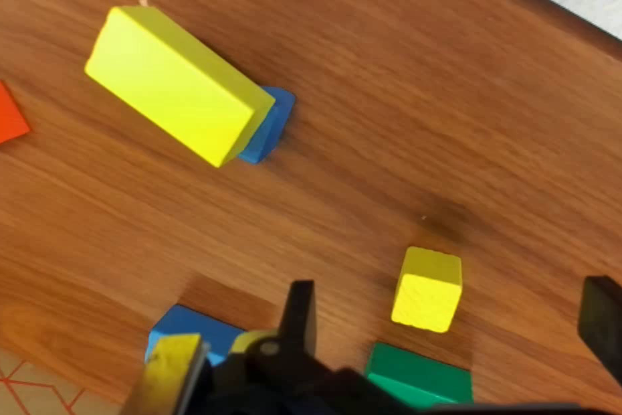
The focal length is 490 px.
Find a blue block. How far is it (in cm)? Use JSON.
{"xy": [267, 136], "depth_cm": 21.8}
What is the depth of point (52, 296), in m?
0.32
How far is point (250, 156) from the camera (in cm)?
21.9
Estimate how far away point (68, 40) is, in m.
0.24
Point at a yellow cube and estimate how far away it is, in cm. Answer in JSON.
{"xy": [151, 62], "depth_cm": 18.4}
